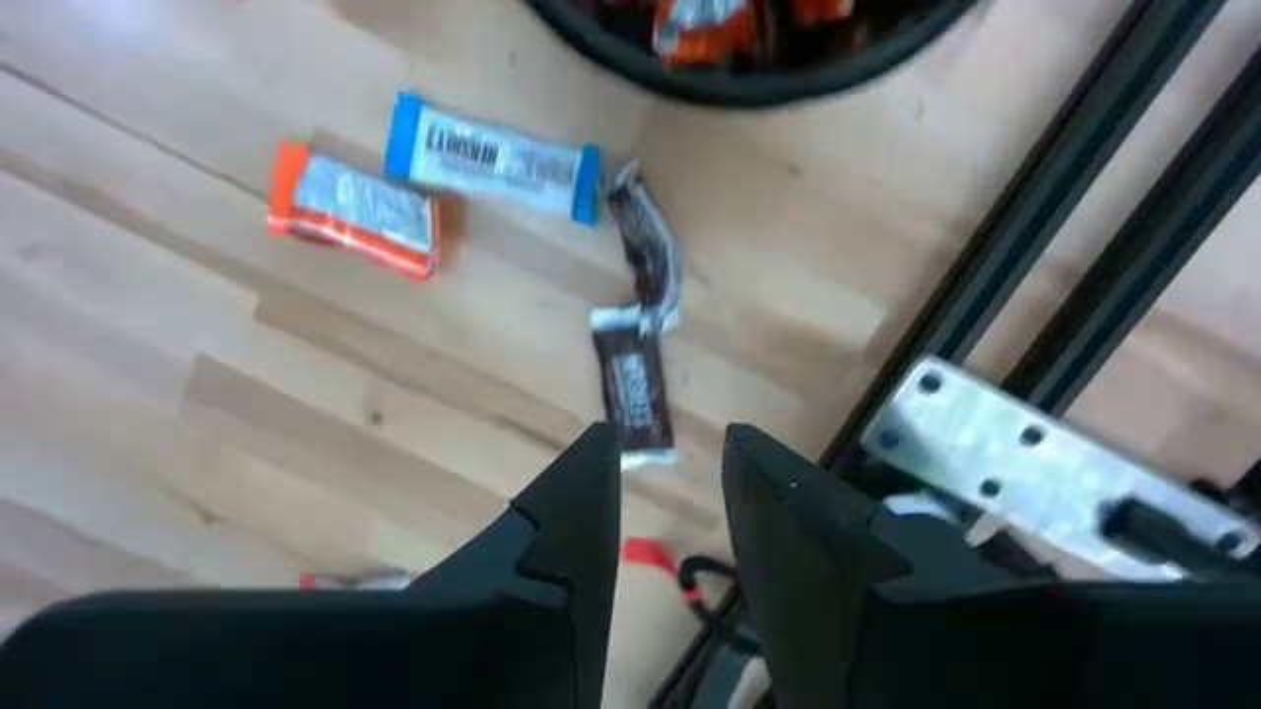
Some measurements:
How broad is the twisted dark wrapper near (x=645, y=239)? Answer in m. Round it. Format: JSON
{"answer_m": 0.02}

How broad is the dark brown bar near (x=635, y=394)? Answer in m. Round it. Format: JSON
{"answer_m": 0.03}

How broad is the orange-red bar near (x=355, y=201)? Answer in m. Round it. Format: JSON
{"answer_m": 0.03}

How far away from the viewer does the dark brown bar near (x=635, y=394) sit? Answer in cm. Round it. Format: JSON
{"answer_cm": 30}

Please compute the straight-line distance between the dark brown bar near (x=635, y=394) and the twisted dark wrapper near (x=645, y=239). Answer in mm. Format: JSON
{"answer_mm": 74}

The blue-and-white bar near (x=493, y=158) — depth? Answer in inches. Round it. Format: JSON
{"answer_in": 10}

